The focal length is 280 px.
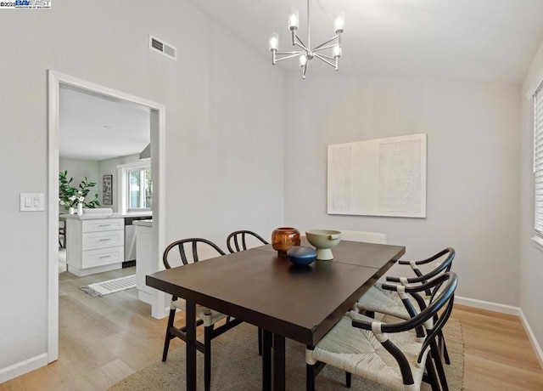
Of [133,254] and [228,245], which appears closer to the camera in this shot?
[228,245]

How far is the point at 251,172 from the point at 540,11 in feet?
9.68

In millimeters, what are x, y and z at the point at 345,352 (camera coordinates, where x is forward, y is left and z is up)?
(1262, -339, -715)

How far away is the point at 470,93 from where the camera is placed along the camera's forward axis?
291 cm

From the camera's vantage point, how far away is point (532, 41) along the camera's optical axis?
6.56 feet

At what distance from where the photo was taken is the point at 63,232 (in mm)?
6492

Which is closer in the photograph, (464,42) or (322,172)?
(464,42)

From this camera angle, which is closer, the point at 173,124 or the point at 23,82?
the point at 23,82

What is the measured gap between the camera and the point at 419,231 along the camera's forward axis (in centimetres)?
325

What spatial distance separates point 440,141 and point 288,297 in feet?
9.31

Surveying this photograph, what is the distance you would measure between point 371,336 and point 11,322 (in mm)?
2220

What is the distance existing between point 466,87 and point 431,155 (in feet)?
2.53

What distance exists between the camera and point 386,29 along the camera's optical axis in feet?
8.11

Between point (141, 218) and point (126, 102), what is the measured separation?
294 centimetres

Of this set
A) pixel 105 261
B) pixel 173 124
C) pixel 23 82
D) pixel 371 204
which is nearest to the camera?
pixel 23 82

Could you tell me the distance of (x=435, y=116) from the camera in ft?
10.2

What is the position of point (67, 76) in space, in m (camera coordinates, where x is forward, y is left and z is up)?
(2.01, 1.49, 0.87)

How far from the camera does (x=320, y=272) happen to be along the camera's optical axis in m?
1.53

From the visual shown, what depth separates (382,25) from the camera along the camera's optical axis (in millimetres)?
2438

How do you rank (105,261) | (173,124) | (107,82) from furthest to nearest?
(105,261), (173,124), (107,82)

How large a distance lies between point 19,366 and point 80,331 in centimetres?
58

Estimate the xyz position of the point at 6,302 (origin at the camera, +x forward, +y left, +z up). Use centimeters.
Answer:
(177, 170, -68)

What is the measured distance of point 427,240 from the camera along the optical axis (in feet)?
10.5
